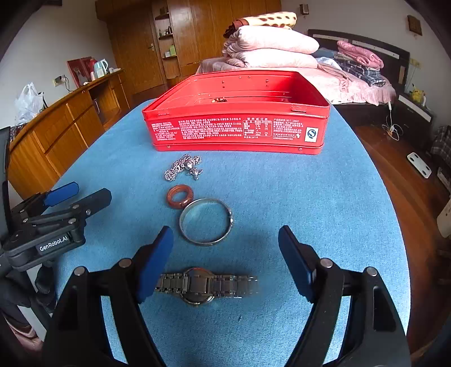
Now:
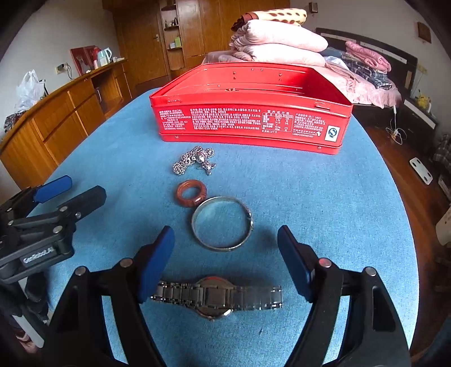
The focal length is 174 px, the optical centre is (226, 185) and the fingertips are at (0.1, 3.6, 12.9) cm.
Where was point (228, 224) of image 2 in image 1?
[212, 222]
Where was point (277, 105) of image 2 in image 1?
[256, 112]
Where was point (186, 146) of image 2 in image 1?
[176, 155]
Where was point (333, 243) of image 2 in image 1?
[310, 237]
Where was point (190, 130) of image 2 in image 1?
[179, 140]
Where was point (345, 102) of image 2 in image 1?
[323, 104]
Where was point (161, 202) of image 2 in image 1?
[154, 206]
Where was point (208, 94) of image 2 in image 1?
[194, 107]
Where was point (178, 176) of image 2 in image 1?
[170, 182]
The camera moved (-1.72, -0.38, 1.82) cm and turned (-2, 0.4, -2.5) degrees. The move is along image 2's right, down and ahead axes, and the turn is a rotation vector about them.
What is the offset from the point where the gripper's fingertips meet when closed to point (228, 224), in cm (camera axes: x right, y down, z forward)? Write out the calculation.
Match in image 1: (212, 222)
Lens distortion: small
Without the rotation = (212, 222) rotated by (2, -0.4, 2.5) degrees = (209, 215)
Disparity in x = 209 - 228 = -19 px
Pixels from centre = 209 - 226 = -17 px
Depth = (focal length * move right - pixels from centre * move ahead) / disparity = (174 * (-1.72) - (-17) * 1.82) / (-19) = (-299.28 - (-30.94)) / (-19) = -268.34 / (-19) = 14.1 cm
Right of the camera = (x - centre x) * depth / focal length = (228 - 226) * 14.1 / 174 = 0.2 cm
Down from the camera = (y - centre y) * depth / focal length = (224 - 185) * 14.1 / 174 = 3.2 cm
From the fingertips = (right, down, depth) - fingertips = (0.2, 3.2, 14.1) - (0.1, 3.6, 12.9) = (0.1, -0.4, 1.2) cm
Between the fingers? maybe
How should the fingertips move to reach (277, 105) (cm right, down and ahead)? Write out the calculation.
Match in image 1: (256, 112)
Lens distortion: too large to triangulate
Depth ~ 16.0 cm
Right of the camera ~ 5.3 cm
Down from the camera ~ -8.3 cm
From the fingertips = (right, down, depth) - fingertips = (5.3, -8.3, 16.0) - (0.1, 3.6, 12.9) = (5.2, -11.9, 3.1) cm
Between the fingers? no
